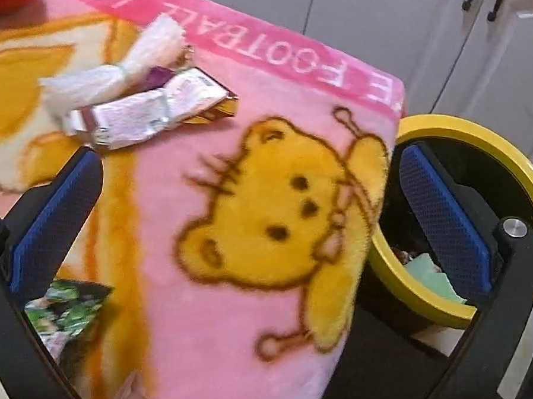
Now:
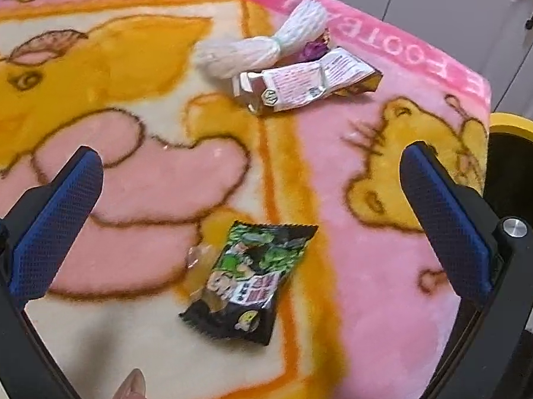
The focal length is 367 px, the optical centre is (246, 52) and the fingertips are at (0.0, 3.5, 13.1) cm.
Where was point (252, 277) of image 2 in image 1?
[54, 333]
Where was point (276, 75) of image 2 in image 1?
[108, 110]
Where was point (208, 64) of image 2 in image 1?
[49, 102]
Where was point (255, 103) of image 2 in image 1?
[90, 142]
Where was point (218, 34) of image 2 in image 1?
[76, 63]
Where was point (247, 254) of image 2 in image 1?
[50, 309]
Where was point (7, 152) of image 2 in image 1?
out of view
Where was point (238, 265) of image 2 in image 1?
[40, 319]
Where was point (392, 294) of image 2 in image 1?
[219, 362]
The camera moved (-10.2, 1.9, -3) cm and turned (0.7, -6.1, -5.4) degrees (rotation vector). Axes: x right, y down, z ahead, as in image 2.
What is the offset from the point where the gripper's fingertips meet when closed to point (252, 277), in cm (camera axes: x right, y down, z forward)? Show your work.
Match in image 1: (54, 333)
Lens distortion: too large to triangulate
Estimated depth: about 16.3 cm
Right of the camera: about 0.3 cm
Down from the camera: about 11.6 cm
Offset = (right, down, depth) - fingertips = (0.3, 11.6, 16.3) - (0.0, 3.5, 13.1) = (0.3, 8.1, 3.2) cm
Between the fingers? no
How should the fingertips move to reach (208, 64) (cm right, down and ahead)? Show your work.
Match in image 1: (49, 102)
Lens distortion: too large to triangulate
Estimated depth: about 31.4 cm
Right of the camera = (x - centre x) * depth / focal length = (208 - 246) * 31.4 / 367 = -3.3 cm
Down from the camera = (y - centre y) * depth / focal length = (64 - 52) * 31.4 / 367 = 1.0 cm
Offset = (right, down, depth) - fingertips = (-3.3, 1.0, 31.4) - (0.0, 3.5, 13.1) = (-3.3, -2.5, 18.3) cm
Between the fingers? no
